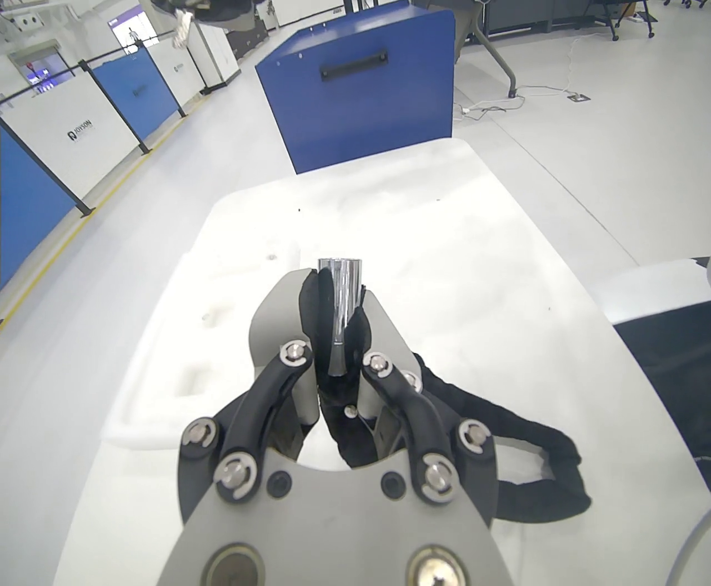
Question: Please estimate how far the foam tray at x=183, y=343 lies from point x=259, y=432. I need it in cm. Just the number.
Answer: 34.1

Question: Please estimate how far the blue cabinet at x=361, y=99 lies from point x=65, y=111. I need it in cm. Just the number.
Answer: 383.7

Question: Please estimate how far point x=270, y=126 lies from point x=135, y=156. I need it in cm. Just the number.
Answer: 209.8

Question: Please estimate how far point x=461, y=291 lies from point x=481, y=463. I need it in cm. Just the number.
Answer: 28.7

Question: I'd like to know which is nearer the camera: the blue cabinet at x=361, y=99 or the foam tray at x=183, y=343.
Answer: foam tray

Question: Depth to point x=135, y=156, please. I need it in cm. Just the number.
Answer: 339.9

